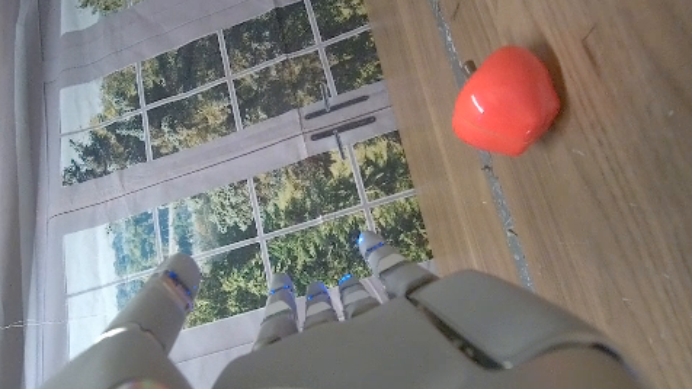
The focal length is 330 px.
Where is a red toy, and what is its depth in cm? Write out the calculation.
Location: (508, 105)
Endpoints: (474, 73), (538, 137)
Apparent size = sqrt((538 - 474)^2 + (137 - 73)^2) = 91 px
Physical size: about 5.3 cm
Depth = focal length * physical size / apparent size = 330 * 5.3 / 91 = 19.2 cm
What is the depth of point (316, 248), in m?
0.579
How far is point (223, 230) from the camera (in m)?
0.609
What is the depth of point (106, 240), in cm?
63.8
